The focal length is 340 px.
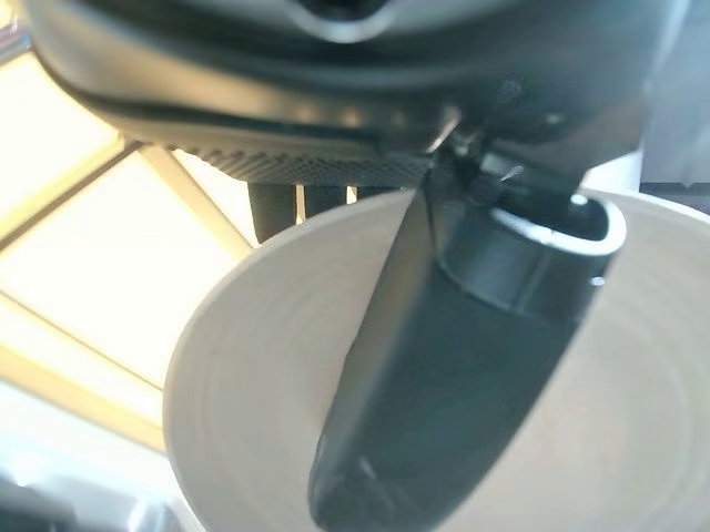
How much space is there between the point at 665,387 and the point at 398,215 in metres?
0.111

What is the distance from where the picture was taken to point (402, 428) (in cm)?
6.3

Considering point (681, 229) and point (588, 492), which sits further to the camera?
point (588, 492)

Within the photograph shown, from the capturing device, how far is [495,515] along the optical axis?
0.430ft

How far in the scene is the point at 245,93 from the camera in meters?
0.041

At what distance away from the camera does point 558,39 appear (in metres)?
0.035

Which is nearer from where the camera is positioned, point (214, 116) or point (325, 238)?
point (214, 116)

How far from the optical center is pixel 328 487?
7.3 centimetres

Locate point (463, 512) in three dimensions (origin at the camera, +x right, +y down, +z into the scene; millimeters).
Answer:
(37, 93, 135)

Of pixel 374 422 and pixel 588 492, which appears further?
pixel 588 492

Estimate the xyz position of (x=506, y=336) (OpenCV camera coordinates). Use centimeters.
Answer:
(2.1, 0.9, 5.2)

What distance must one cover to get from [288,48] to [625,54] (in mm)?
37

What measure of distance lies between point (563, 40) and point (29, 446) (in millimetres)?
427

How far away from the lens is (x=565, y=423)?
0.403 ft

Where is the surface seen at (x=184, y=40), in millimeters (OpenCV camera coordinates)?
(-20, -26, 36)

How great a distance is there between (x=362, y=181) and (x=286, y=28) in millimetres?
27

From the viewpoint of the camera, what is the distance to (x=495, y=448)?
0.210ft

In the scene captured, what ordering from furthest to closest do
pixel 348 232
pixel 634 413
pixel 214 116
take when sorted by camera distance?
pixel 634 413 > pixel 348 232 > pixel 214 116

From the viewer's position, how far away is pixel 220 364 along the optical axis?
0.372ft

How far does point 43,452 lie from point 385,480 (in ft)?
1.227

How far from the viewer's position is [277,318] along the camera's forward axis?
4.01 inches

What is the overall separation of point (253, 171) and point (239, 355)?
6.9 cm

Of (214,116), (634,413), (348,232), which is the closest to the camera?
(214,116)
